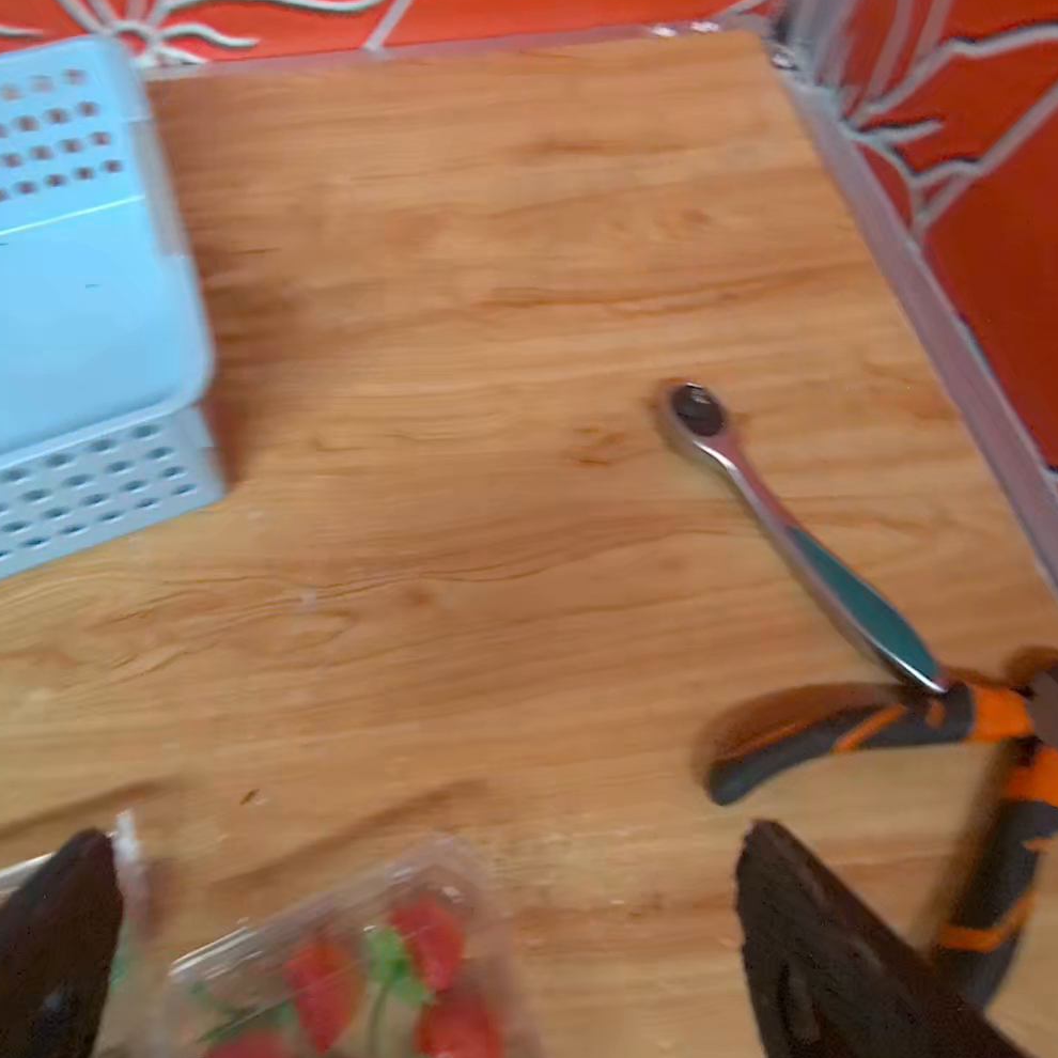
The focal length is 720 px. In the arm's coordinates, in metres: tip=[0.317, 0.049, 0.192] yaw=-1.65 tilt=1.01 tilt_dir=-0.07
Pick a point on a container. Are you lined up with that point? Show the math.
Container: pixel (314, 1013)
Spot straight below the gripper: (444, 906)
Error right in the image ≈ -0.042 m
Error up in the image ≈ -0.028 m
Image right, in the arm's axes = (cos(yaw), sin(yaw)) = (cos(-1.65), sin(-1.65)) = (-0.079, -0.997)
Image up, in the arm's axes = (-sin(yaw), cos(yaw)) = (0.997, -0.079)
Move = error right × image right + error up × image up = -0.042 × (-0.079, -0.997) + (-0.028) × (0.997, -0.079) = (-0.025, 0.044) m
Goal = tip + move = (0.317, 0.049) + (-0.025, 0.044) = (0.292, 0.093) m
Length of the move = √((-0.025)² + 0.044²) = 0.051 m
Lined up (within 0.02 m)? 0.051 ≥ 0.02, so no
